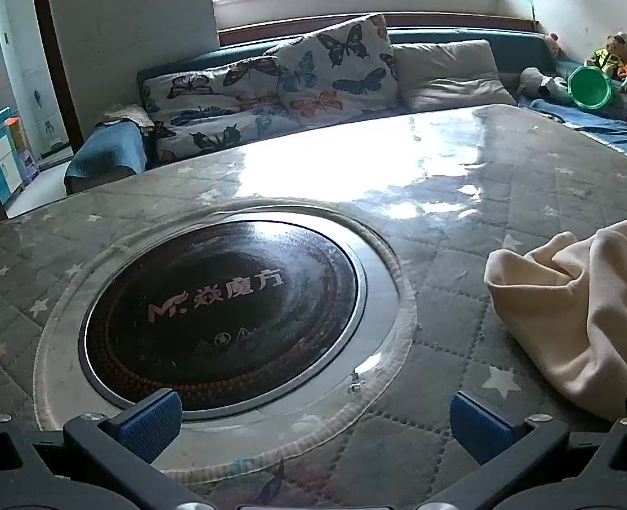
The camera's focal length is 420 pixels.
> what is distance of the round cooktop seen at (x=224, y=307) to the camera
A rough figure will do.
Roughly 0.32m.
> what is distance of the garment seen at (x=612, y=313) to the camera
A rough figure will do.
Roughly 0.20m.
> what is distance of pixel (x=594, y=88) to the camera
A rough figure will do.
Roughly 1.68m.
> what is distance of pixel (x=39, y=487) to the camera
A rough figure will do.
Roughly 0.06m.
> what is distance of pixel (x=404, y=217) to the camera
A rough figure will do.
Roughly 0.39m.
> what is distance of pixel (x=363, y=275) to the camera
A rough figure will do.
Roughly 0.33m.
